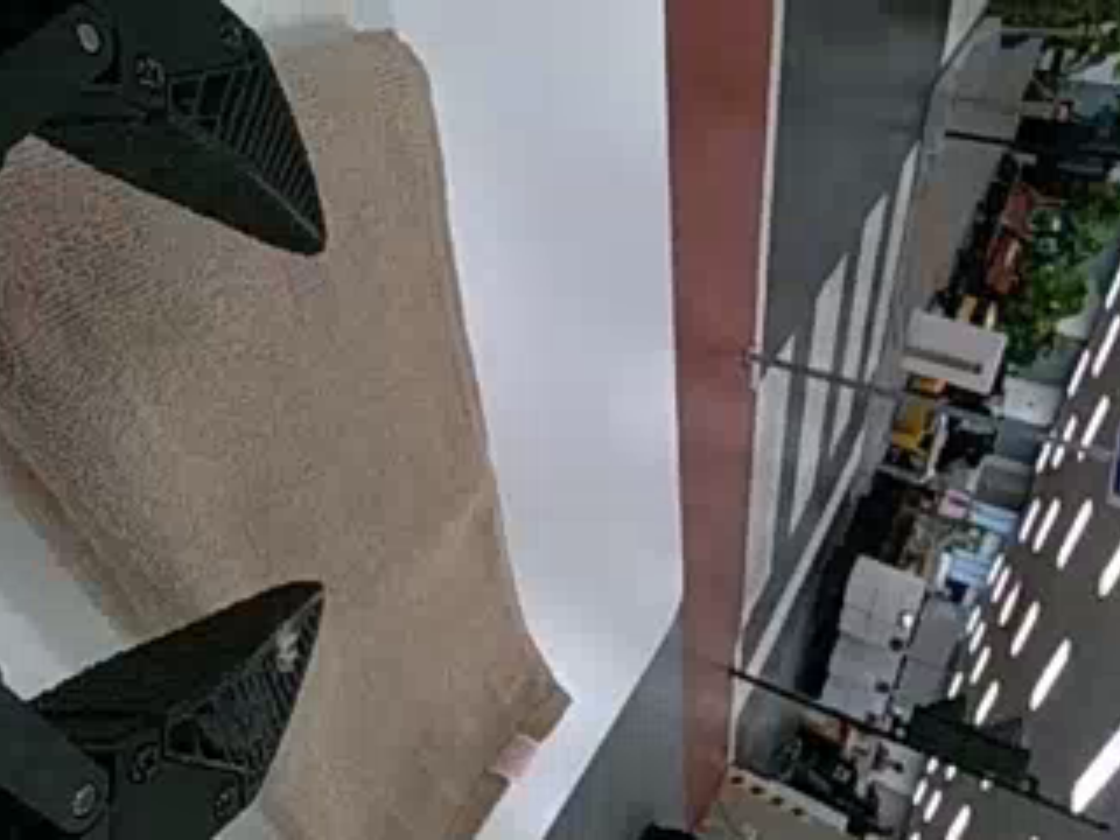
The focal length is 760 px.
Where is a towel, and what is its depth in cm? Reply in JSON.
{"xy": [239, 446], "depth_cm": 24.8}
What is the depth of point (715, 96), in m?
2.549
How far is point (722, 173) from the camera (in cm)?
279.2
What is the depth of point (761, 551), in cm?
501.4
